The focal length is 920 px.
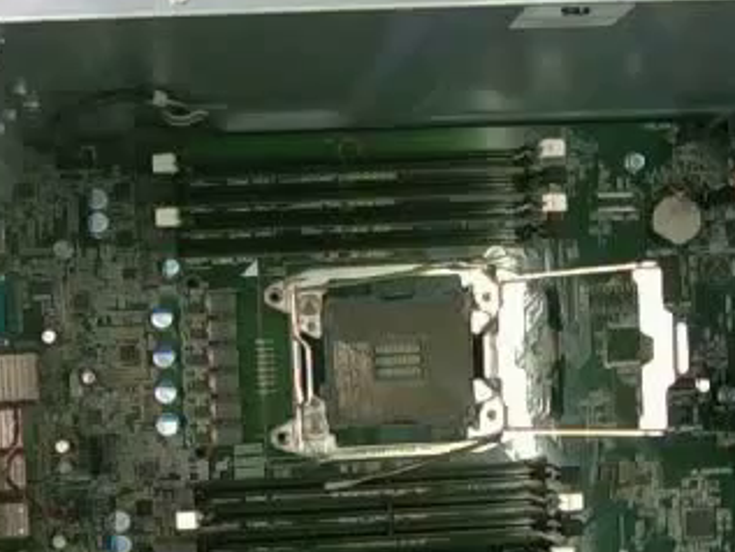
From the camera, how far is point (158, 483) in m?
0.343

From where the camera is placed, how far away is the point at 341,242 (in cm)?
36.4

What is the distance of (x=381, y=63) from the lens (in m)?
0.294

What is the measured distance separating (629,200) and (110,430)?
225 mm

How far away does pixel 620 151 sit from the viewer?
1.278 ft

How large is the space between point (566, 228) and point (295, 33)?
0.176 metres

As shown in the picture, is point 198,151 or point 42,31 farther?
point 198,151

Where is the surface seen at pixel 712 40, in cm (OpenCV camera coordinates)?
(9.7, -6.6, 29.0)

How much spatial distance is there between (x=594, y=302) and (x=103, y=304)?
0.194m

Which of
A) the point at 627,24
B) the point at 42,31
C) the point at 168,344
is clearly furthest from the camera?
the point at 168,344

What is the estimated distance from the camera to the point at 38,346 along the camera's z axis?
33.8cm

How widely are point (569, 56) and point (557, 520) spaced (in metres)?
0.173

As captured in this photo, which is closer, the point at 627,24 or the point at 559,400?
the point at 627,24

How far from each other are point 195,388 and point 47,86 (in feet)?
0.426

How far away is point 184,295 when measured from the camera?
351mm

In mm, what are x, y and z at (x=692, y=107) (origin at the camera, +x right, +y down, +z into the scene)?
(123, -63, 385)

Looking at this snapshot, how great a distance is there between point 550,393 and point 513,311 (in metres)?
0.038

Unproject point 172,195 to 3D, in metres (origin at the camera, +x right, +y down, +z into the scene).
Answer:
(-0.074, -0.030, 0.345)

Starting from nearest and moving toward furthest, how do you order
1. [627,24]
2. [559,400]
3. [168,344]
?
1. [627,24]
2. [168,344]
3. [559,400]

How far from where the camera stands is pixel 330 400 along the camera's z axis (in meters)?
0.356

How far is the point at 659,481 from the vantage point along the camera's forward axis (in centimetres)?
38.1

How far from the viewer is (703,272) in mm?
391
